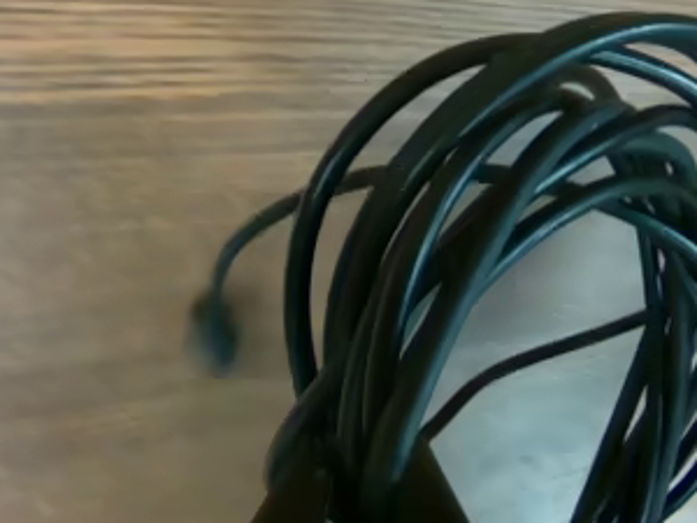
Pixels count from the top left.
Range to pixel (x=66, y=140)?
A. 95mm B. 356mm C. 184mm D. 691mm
C
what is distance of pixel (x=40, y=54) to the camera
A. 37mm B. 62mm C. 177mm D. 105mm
C
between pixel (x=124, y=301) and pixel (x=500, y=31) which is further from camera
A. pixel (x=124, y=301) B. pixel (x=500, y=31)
B
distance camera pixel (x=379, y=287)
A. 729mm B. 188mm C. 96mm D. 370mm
C
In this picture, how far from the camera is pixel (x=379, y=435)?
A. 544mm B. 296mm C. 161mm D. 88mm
D
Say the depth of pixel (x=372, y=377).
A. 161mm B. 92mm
B
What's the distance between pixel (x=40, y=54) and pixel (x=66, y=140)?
21mm
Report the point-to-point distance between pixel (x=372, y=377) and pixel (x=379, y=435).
7mm
